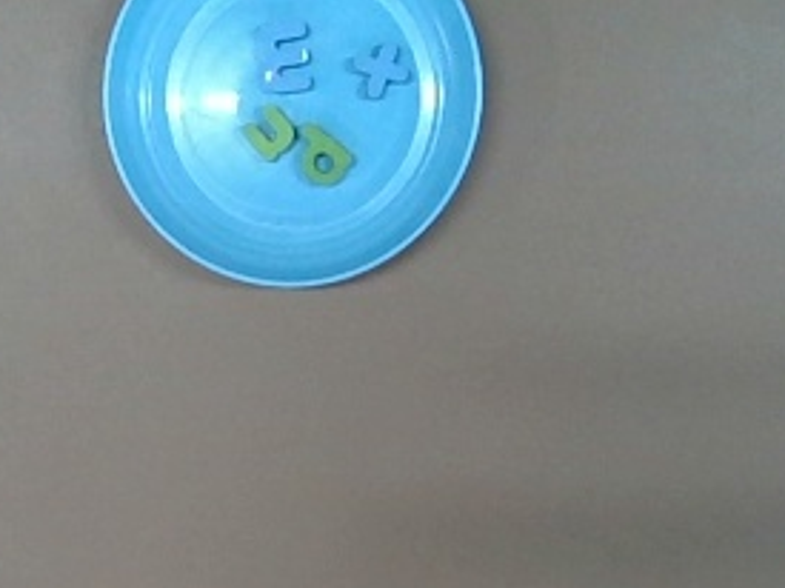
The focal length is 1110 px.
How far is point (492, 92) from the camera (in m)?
0.597
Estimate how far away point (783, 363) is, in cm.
61.5
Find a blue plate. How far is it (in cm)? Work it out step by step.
Location: (292, 64)
Edges: (104, 92), (480, 92)
Apparent span = 480 - 104 = 376 px
Physical span ≈ 19.9 cm
Depth = focal length · physical span / apparent span = 1110 · 19.9 / 376 = 58.7 cm
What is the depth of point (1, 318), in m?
0.636
